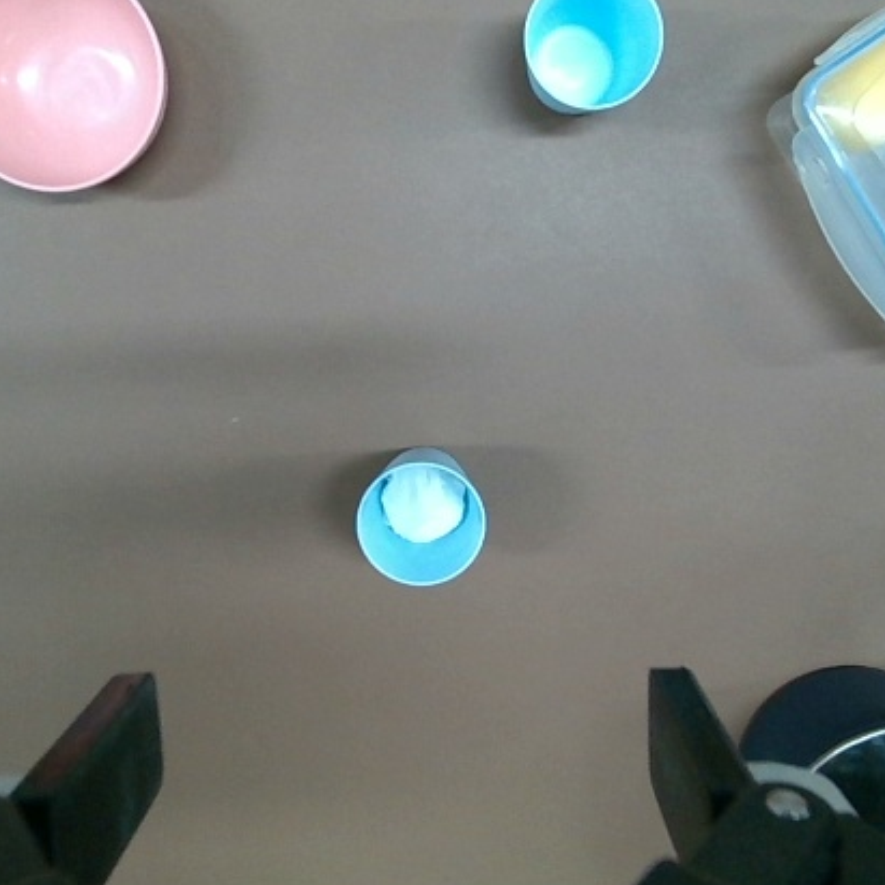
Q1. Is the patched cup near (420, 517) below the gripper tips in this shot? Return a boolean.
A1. false

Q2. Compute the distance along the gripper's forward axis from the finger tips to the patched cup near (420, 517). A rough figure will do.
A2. 39 cm

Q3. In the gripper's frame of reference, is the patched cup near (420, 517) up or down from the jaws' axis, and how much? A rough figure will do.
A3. down: 8 cm

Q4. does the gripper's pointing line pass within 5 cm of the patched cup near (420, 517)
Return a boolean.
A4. false

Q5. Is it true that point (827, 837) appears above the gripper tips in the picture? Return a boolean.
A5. false

